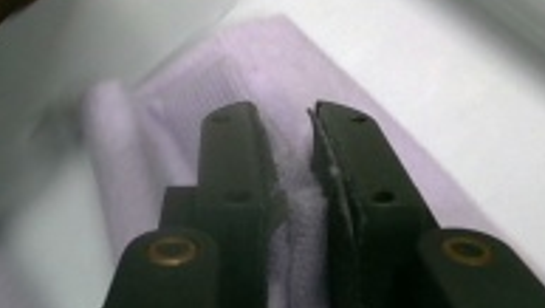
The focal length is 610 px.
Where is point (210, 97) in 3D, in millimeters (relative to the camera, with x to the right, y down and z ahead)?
(-11, -10, 109)

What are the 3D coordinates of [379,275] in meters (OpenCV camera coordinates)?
(0.012, 0.014, 0.074)

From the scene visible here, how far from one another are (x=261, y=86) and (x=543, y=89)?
0.08 metres

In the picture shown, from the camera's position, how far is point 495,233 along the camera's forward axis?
0.14 metres

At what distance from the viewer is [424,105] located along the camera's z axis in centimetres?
14.3

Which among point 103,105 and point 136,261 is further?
point 103,105

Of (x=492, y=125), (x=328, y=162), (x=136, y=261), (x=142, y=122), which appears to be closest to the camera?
(x=136, y=261)

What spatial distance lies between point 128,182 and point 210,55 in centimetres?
2.9

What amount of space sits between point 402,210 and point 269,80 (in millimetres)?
40

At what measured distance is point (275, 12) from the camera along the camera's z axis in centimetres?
14.2

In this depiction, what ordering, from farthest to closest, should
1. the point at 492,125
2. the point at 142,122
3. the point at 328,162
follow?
the point at 492,125
the point at 142,122
the point at 328,162

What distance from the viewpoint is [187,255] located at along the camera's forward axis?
0.07 m

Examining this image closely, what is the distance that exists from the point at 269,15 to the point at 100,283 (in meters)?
0.07

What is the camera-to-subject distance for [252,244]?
75 millimetres

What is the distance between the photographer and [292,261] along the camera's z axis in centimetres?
8.7

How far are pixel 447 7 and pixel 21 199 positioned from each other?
110mm

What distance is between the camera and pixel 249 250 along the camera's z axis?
75 millimetres

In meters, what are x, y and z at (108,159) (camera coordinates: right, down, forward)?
(-0.030, 0.001, 0.110)

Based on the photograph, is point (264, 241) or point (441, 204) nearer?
point (264, 241)

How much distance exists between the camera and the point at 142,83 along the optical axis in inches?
4.91

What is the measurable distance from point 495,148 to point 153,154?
0.265 ft

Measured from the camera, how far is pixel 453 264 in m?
0.07

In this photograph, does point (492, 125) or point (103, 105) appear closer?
point (103, 105)
